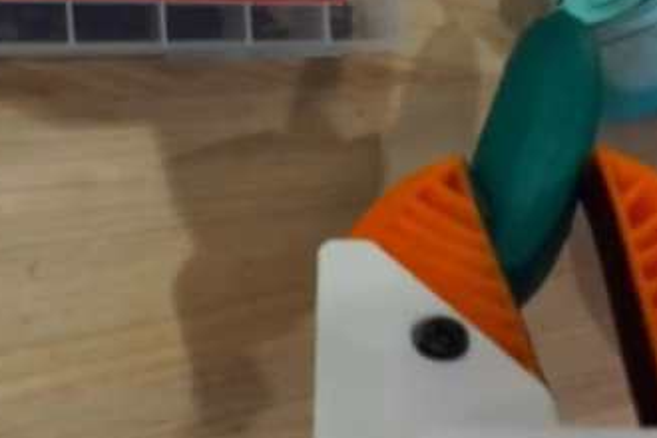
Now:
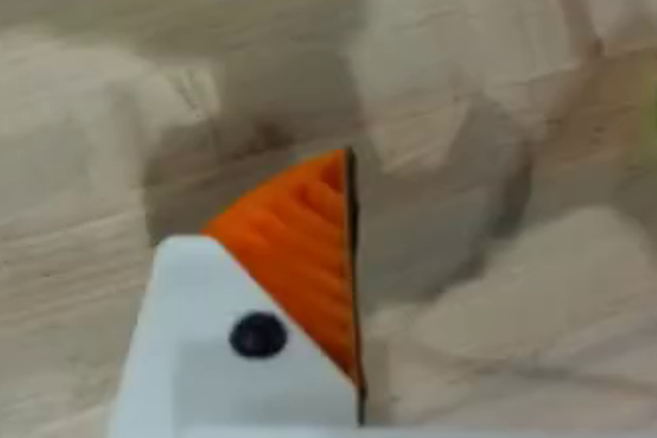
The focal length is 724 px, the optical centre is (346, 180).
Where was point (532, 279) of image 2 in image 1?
out of view
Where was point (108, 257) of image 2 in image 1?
out of view
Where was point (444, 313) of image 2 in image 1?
out of view
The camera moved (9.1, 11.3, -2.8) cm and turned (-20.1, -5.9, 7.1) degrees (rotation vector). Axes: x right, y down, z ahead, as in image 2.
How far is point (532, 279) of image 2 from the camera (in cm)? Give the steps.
In image 1: out of view, so can't triangulate
Depth ≈ 38.9 cm
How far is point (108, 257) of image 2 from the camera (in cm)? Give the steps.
In image 1: out of view, so can't triangulate
Depth ≈ 32.2 cm
